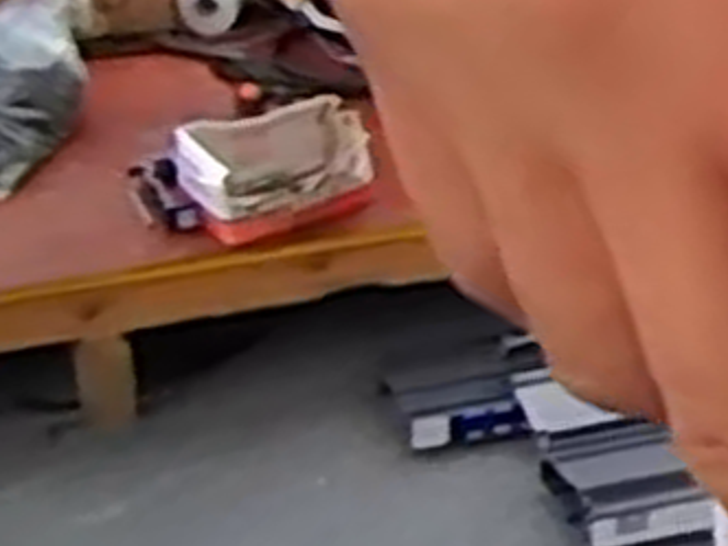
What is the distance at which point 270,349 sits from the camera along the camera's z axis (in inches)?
62.41

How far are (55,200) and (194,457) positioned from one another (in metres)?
0.284

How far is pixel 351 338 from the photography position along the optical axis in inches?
63.07

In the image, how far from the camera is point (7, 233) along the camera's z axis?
1.554 metres

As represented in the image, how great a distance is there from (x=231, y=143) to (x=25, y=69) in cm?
23.6

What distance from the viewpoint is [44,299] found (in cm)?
146.4

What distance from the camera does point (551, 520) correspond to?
1432mm

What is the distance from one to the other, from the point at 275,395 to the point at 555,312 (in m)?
1.366

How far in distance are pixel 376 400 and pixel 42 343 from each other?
0.305m

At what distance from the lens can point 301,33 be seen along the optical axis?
1917 millimetres

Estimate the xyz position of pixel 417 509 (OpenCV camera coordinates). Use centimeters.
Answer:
(4.4, 19.6, 144.9)

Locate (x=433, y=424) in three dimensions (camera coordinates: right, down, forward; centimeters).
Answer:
(6.0, 13.2, 152.7)

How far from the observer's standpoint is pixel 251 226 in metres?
1.514

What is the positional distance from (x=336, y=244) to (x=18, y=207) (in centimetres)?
30.3

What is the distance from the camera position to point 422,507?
145.0 centimetres

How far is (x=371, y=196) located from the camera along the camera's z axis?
1536mm

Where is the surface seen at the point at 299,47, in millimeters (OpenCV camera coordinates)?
(-72, -250, 1896)
